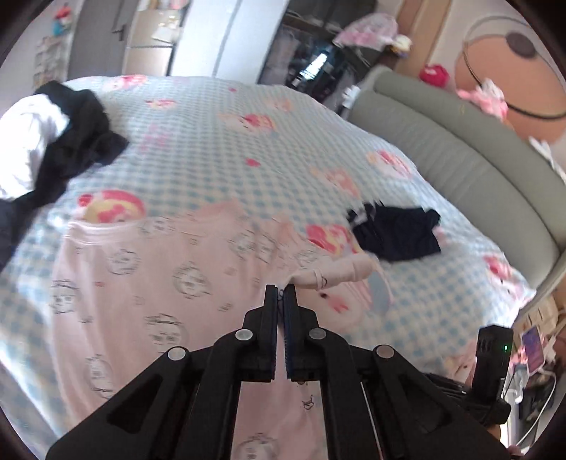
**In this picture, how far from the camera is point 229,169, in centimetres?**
44 cm

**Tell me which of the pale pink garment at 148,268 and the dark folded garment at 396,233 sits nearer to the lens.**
the pale pink garment

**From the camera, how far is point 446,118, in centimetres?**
69 cm

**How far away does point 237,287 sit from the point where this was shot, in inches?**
8 in

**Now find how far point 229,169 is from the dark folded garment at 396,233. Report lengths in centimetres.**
38 cm

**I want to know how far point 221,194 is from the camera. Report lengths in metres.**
0.36 m

